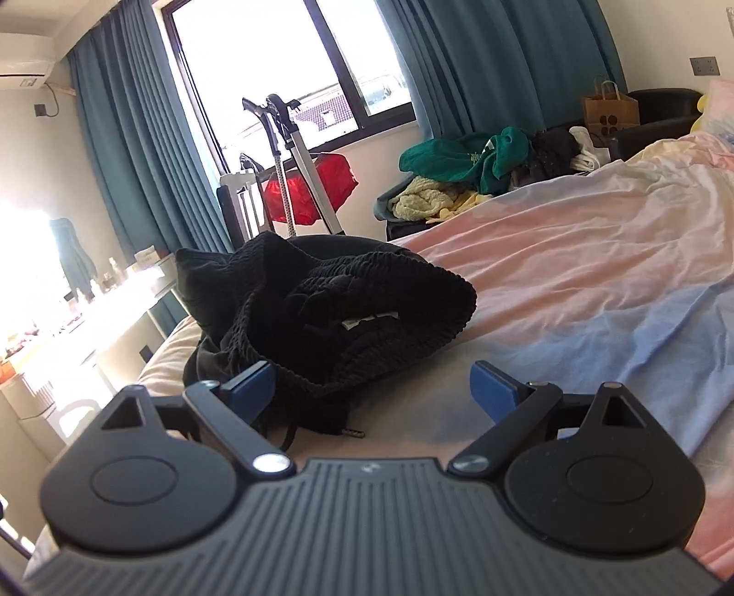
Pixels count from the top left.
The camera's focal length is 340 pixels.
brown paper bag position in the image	(608, 109)
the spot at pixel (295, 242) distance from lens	0.45m
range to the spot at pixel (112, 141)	1.49m
